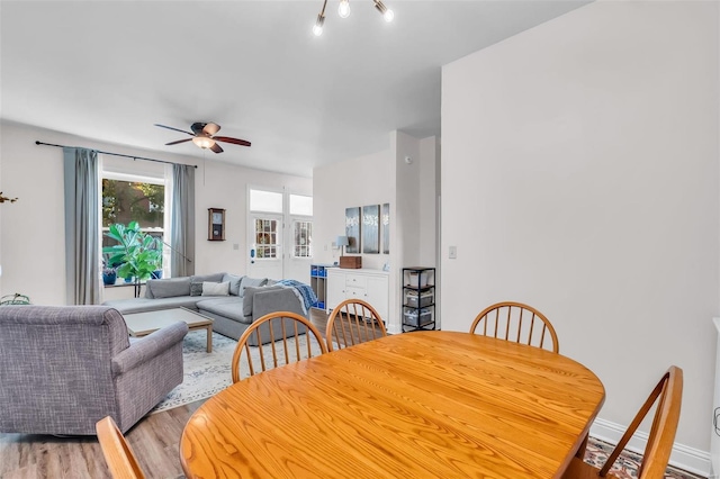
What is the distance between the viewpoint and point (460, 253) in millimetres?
2680

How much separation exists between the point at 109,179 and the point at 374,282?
4.55 m

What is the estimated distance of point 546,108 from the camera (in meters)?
2.26

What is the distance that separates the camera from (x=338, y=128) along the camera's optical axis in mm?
4445

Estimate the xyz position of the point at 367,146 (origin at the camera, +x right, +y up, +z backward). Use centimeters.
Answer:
(12, 149, -527)

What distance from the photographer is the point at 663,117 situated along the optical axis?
6.06ft

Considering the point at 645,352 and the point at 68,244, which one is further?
the point at 68,244

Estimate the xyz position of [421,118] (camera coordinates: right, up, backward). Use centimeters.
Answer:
(76, 150, -407)

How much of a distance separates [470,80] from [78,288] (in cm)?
568

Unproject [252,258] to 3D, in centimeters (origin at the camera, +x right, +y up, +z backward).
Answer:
(-221, -38, -676)

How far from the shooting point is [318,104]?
368cm

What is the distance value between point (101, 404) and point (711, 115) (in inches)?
149

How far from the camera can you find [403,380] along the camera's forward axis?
1.12m

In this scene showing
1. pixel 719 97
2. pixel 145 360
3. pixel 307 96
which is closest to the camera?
pixel 719 97

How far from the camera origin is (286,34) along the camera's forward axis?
8.03 ft

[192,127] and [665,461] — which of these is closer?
[665,461]

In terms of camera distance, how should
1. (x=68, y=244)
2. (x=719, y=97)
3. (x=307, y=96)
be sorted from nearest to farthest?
(x=719, y=97)
(x=307, y=96)
(x=68, y=244)

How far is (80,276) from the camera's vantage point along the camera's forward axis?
4.71m

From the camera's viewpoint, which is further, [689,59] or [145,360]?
[145,360]

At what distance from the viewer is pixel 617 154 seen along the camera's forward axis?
1.99 m

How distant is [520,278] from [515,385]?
1.43 metres

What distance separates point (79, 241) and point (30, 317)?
3588 millimetres

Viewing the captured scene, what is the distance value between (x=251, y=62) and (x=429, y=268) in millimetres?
3186
